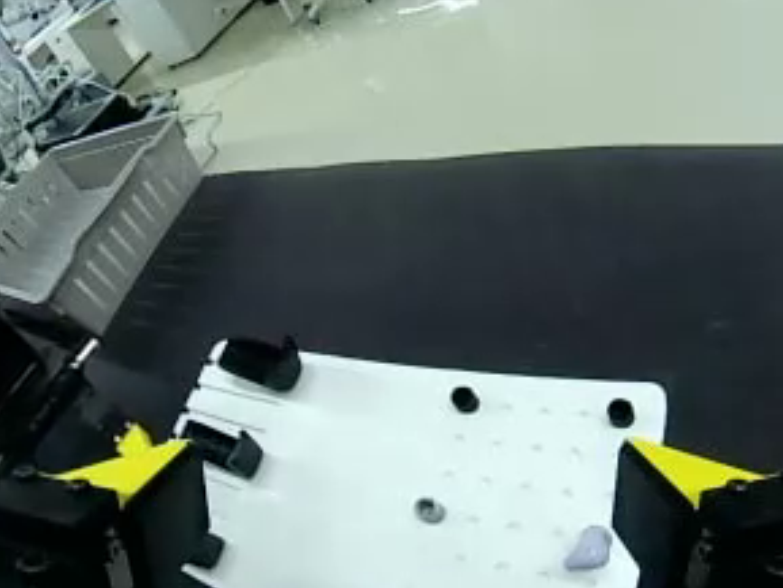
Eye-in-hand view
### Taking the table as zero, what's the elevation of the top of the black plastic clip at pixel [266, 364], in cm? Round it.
4 cm.

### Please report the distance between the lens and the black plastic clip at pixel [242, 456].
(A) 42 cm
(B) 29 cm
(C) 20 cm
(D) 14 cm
B

